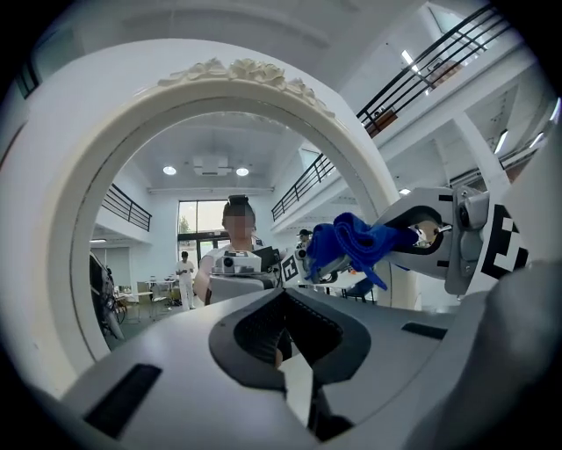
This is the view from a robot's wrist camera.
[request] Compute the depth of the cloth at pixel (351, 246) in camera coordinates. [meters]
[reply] roughly 0.130 m
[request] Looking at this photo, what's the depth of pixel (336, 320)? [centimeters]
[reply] roughly 5.4 cm
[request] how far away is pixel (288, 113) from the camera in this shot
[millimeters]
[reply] roughly 211 mm
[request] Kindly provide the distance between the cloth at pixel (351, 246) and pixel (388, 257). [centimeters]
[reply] roughly 5.9 cm
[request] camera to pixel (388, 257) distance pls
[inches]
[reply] roughly 5.3 in
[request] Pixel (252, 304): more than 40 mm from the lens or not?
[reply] yes
